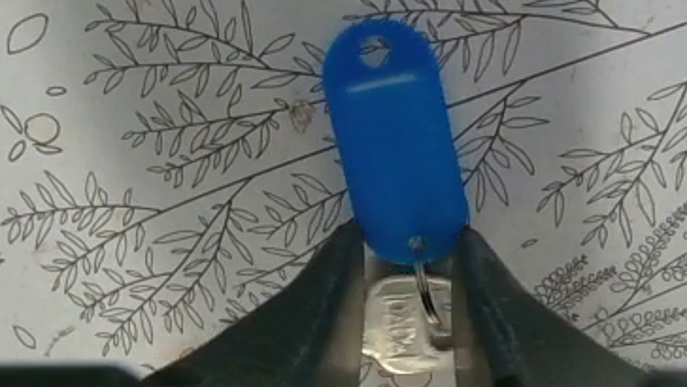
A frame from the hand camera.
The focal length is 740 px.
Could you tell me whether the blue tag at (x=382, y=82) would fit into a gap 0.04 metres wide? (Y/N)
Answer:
Y
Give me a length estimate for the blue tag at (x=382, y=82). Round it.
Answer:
0.05 metres
